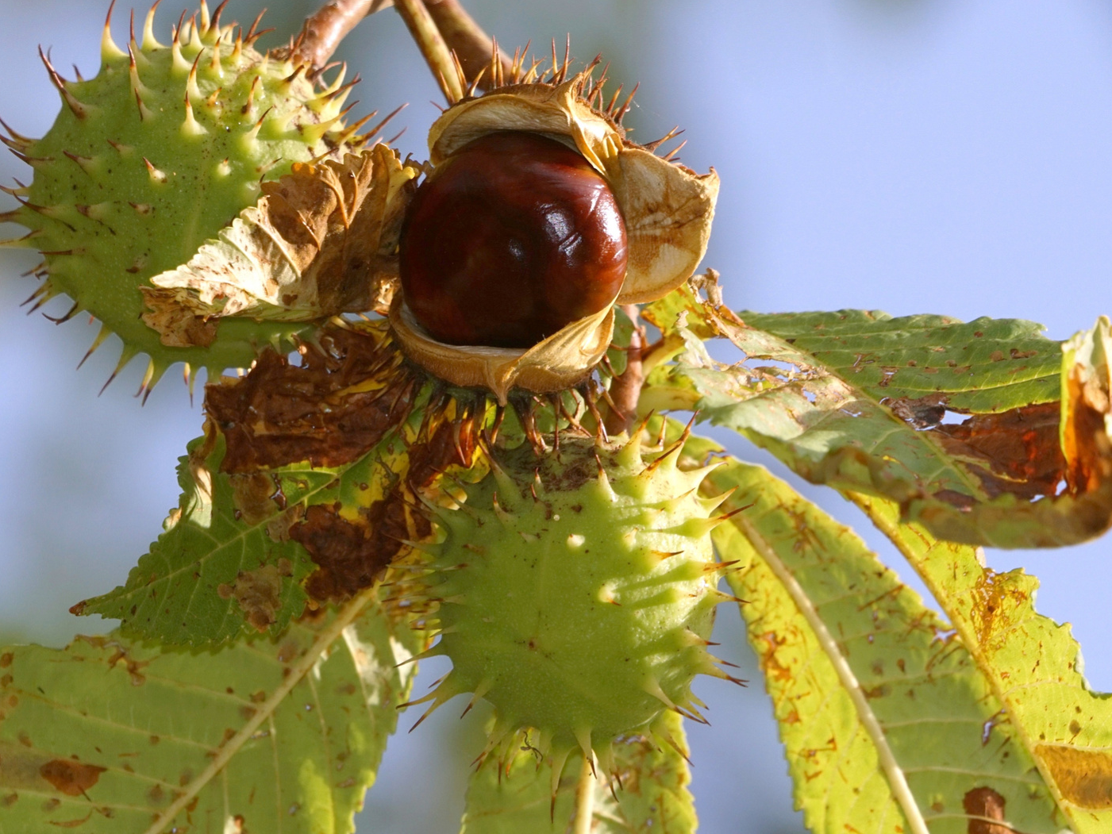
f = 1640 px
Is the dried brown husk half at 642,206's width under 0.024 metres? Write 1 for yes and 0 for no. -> 0
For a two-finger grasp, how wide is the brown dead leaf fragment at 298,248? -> 0.02 metres.
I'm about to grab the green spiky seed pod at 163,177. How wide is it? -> 0.05 metres.
